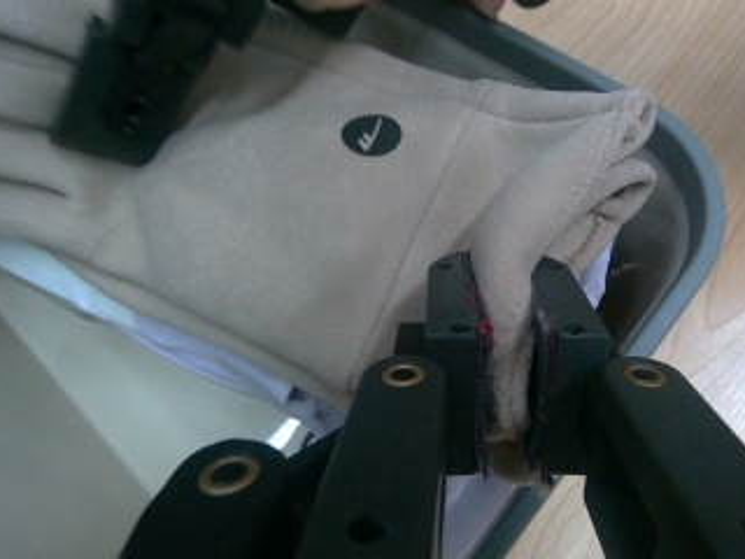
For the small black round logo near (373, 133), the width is 0.6 inches.
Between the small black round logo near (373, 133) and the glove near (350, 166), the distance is 0.4 inches.
